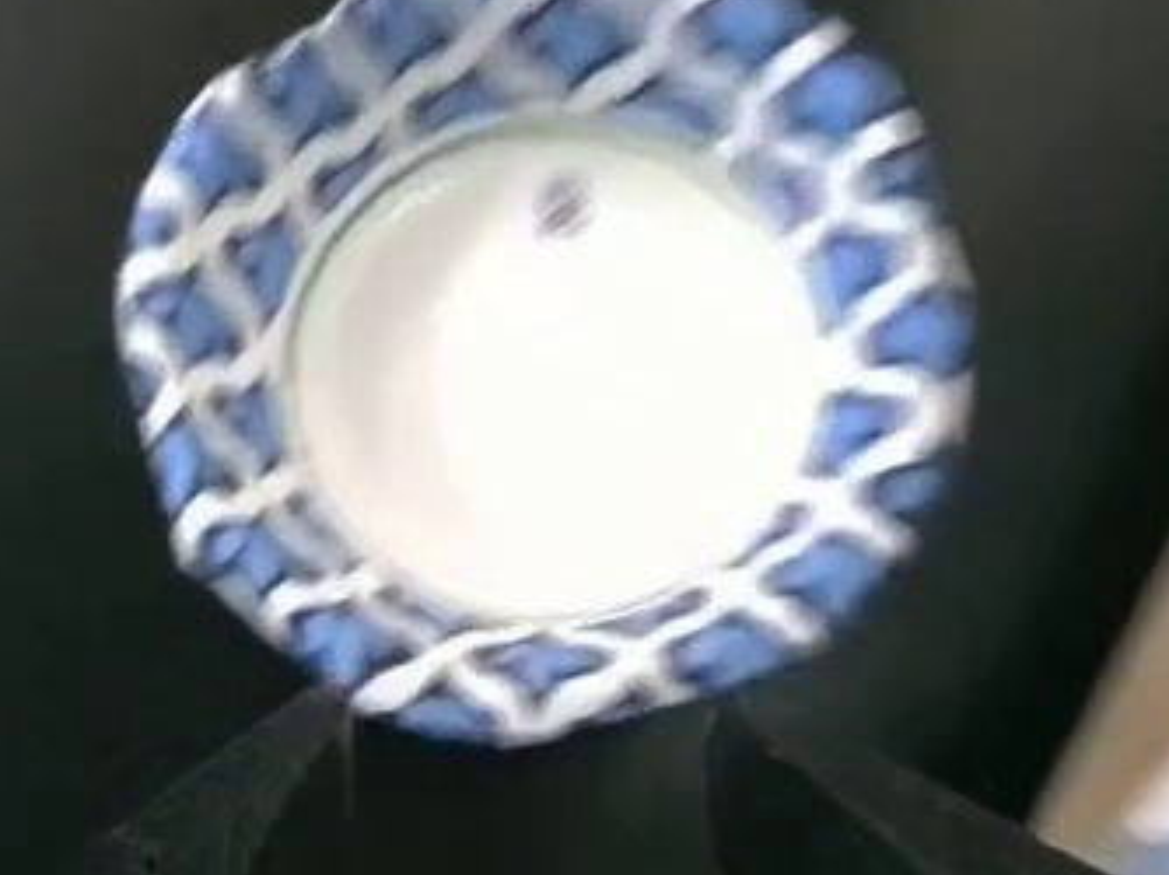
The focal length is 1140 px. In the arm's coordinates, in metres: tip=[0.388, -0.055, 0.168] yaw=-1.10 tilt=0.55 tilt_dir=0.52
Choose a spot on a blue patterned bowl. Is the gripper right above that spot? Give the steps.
Blue patterned bowl: pixel (547, 292)
Spot straight below the gripper: (497, 754)
Offset right in the image ≈ 0.014 m
Offset up in the image ≈ 0.115 m
Image right, in the arm's axes = (cos(yaw), sin(yaw)) = (cos(-1.10), sin(-1.10)) = (0.454, -0.891)
Image up, in the arm's axes = (-sin(yaw), cos(yaw)) = (0.891, 0.454)
Move = offset right * image right + offset up * image up = 0.014 * (0.454, -0.891) + 0.115 * (0.891, 0.454) = (0.109, 0.040) m
Target = tip + move = (0.388, -0.055) + (0.109, 0.040) = (0.497, -0.015) m
Distance to move = sqrt(0.109^2 + 0.040^2) = 0.116 m
Lined up (within 0.02 m)? 0.116 >= 0.02, so no
